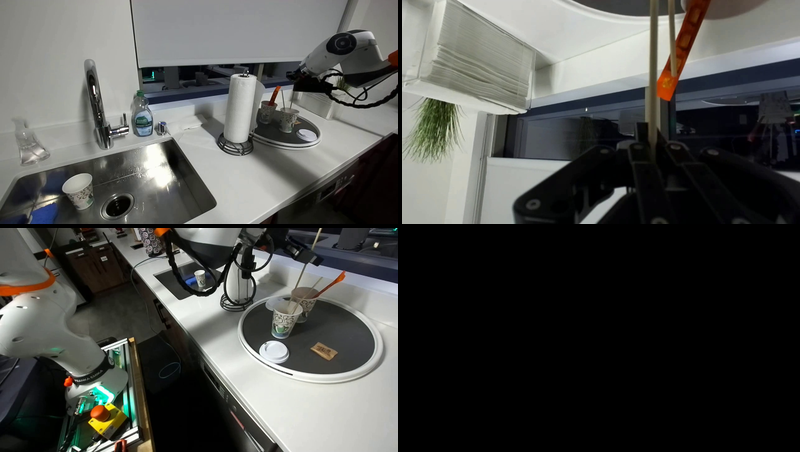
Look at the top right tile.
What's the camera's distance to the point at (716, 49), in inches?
~16.9 inches
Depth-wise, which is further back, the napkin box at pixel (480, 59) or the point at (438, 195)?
the point at (438, 195)
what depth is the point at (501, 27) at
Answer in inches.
~21.2 inches
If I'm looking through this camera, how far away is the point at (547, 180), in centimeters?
~9.8 centimeters
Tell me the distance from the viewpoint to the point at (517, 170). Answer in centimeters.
~94.7 centimeters
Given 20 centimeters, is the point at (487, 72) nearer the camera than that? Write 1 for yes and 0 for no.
0
